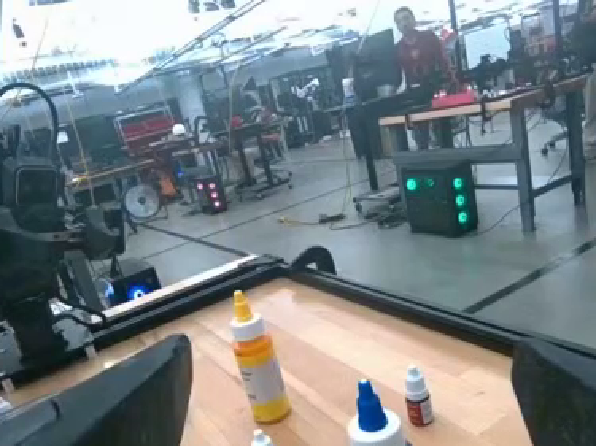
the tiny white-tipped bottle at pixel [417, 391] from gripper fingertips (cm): 29.4
